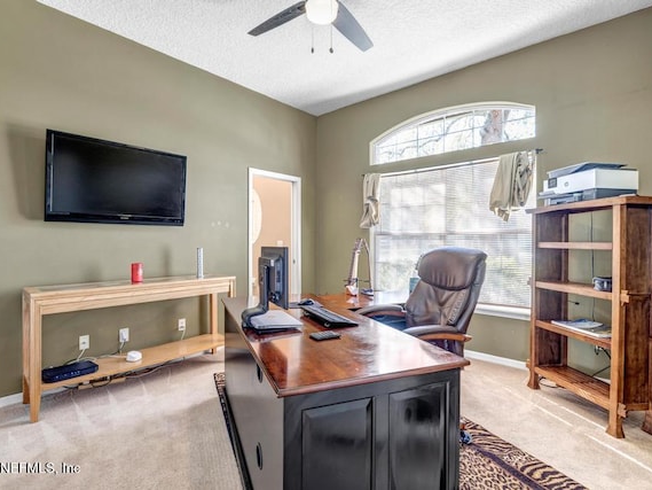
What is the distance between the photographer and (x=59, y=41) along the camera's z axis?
8.85ft

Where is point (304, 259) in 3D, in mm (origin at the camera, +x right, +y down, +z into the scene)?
(-329, 220, 5009)

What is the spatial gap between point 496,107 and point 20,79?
4.20m

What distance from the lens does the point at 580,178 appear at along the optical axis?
2.47 meters

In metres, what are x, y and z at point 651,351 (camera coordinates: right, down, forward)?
(2.13, 0.70, 2.27)

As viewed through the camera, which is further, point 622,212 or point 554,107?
point 554,107

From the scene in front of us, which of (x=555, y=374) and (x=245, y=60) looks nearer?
(x=555, y=374)

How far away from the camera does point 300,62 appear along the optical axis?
353cm

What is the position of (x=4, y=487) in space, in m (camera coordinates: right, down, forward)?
(-1.63, 1.22, 1.67)

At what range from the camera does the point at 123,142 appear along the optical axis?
309 centimetres

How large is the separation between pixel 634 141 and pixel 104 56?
178 inches

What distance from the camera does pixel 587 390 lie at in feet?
8.05

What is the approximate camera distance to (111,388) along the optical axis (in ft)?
9.20

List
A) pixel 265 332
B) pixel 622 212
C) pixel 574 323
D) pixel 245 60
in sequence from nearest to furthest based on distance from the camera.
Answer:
pixel 265 332
pixel 622 212
pixel 574 323
pixel 245 60

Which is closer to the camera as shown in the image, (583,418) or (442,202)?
(583,418)

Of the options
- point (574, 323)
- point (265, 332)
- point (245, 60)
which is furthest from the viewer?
point (245, 60)

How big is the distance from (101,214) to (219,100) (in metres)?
1.85

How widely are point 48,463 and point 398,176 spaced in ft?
13.2

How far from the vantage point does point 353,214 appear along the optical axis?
4.69 metres

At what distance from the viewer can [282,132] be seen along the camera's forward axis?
4.60 metres

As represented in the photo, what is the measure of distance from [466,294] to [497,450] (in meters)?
0.94

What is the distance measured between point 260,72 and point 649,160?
365 cm

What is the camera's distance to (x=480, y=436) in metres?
2.18
